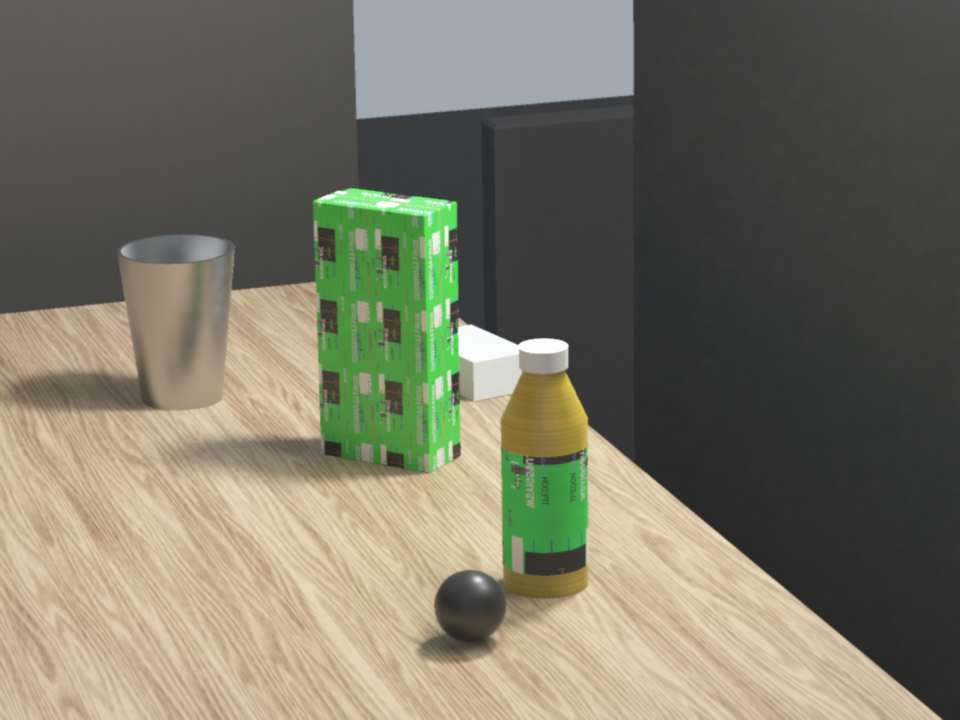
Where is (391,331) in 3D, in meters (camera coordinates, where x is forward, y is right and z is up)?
(2.206, -0.060, 0.019)

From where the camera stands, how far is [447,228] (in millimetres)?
2197

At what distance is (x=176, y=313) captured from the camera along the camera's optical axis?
2.337 metres

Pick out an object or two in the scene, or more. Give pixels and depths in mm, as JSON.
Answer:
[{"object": "bottle", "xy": [544, 478], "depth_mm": 1966}, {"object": "ball", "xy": [470, 605], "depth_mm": 1898}]

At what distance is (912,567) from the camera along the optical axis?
7.611 ft

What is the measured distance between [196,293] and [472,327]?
0.231 m

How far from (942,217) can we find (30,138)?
2.951ft

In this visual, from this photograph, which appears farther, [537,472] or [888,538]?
[888,538]

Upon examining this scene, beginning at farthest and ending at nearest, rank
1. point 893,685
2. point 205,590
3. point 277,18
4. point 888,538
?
point 277,18
point 888,538
point 205,590
point 893,685

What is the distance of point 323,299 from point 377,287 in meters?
0.046

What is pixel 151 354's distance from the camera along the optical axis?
2355 millimetres

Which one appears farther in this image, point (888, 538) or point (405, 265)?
point (888, 538)

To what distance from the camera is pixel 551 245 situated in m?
3.567

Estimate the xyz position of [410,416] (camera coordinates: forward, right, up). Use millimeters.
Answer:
(2216, -47, -39)

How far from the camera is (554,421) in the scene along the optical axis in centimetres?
196.0

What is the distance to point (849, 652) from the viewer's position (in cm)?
189.7

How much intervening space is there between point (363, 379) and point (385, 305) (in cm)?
5.9

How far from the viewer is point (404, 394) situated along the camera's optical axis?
2.214 meters
